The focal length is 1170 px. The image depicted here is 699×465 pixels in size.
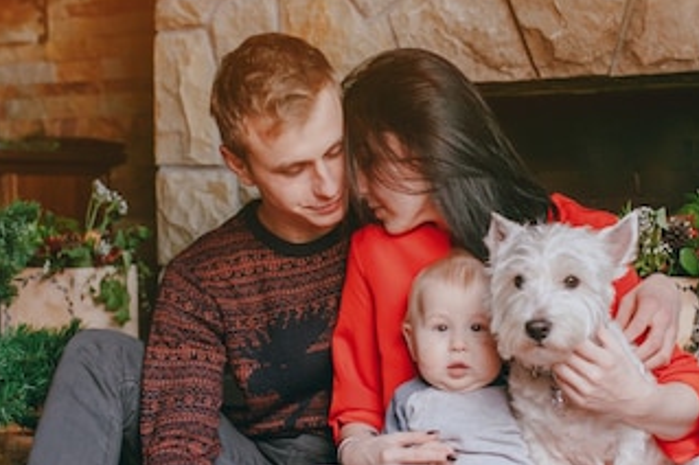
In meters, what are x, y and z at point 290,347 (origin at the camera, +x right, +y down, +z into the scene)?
(-0.10, 0.19, 1.98)

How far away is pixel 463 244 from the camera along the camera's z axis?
1.87m

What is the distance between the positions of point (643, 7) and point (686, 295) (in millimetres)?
673

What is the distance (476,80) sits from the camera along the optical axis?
289 centimetres

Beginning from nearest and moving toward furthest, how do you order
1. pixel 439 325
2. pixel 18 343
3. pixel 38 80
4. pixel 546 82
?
pixel 439 325 → pixel 18 343 → pixel 546 82 → pixel 38 80

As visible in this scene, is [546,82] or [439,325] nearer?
[439,325]

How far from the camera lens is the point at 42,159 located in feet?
12.6

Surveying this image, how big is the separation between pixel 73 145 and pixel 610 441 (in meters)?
2.64

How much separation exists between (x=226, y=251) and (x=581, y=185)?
4.84 feet

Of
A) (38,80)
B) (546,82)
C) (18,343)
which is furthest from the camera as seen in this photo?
(38,80)

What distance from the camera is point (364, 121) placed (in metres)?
1.89

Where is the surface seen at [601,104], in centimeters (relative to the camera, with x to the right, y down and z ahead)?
(68, -35, 317)

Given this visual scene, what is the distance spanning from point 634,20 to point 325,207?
1.16m

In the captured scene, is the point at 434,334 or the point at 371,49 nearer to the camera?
the point at 434,334

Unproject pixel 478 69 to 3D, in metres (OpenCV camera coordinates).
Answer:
(0.32, -0.40, 2.88)

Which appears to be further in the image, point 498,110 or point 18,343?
point 498,110

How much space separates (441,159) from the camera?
184cm

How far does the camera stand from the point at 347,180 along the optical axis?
1892 mm

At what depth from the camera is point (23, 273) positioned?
9.73 ft

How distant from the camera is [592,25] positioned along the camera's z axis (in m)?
2.74

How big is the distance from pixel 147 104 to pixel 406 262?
2688 millimetres

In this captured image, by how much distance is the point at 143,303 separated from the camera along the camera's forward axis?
3.38 metres

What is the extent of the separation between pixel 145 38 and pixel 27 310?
1.69m
